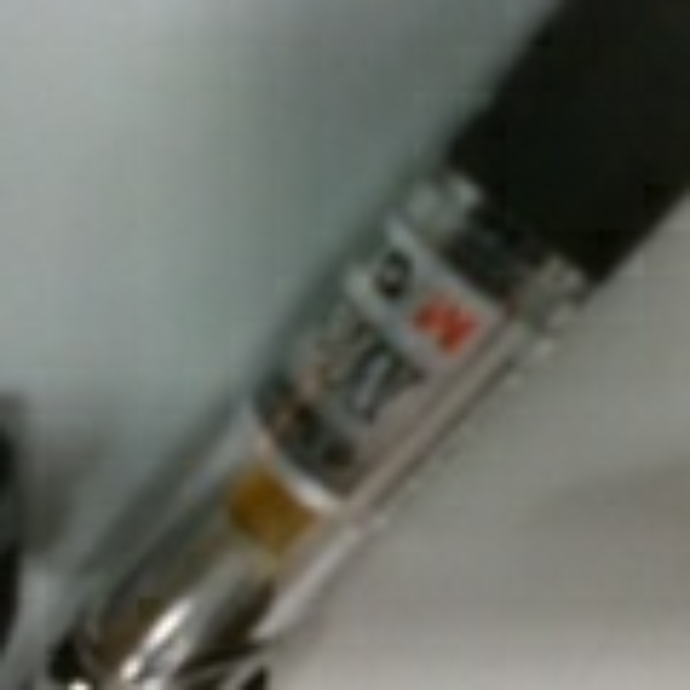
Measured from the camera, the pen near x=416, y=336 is 4.7 centimetres away.
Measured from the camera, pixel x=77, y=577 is 6.6 centimetres away.
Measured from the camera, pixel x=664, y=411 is 6.2 centimetres away.
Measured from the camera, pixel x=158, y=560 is 5.6 centimetres away.
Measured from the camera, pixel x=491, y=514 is 6.5 centimetres away.
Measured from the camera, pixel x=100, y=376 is 6.1 centimetres away.
